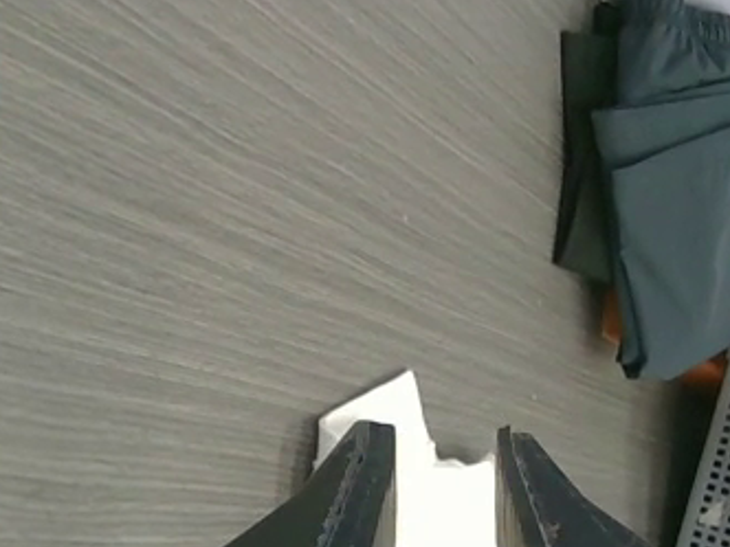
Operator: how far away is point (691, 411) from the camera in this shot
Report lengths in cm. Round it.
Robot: Depth: 81 centimetres.
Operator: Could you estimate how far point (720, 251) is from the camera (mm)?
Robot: 625 millimetres, roughly.
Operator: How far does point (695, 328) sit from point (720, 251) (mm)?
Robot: Looks like 60 millimetres.
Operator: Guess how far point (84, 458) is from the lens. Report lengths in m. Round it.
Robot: 0.31 metres or so.
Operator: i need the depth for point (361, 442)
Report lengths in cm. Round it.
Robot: Its depth is about 13 centimetres.
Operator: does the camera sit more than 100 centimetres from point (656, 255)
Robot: No.
